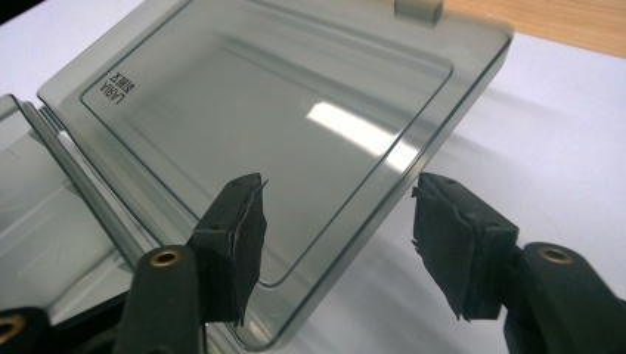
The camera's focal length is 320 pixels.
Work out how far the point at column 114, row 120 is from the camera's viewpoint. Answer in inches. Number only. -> 8.1
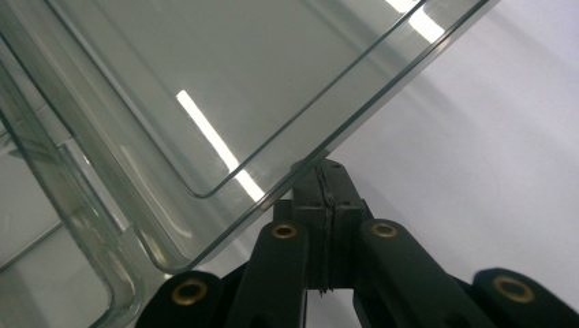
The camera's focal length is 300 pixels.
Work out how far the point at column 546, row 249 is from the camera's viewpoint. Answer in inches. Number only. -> 4.1
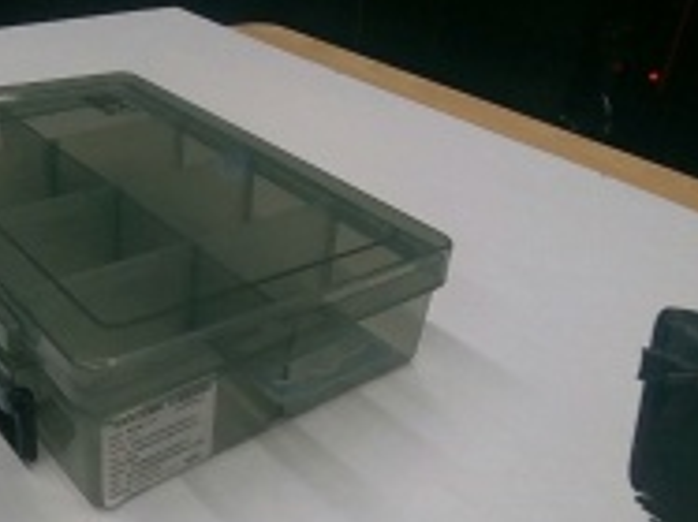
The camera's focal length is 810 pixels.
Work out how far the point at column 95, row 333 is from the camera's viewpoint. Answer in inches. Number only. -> 7.5
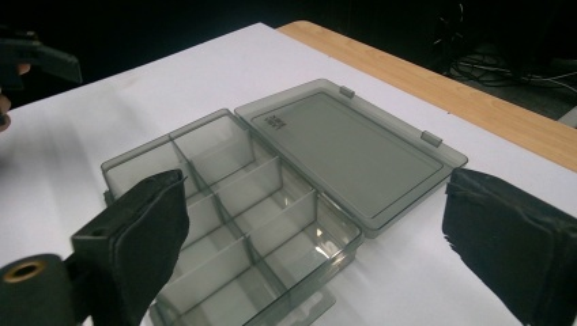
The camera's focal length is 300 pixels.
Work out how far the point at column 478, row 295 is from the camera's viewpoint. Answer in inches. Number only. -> 8.1
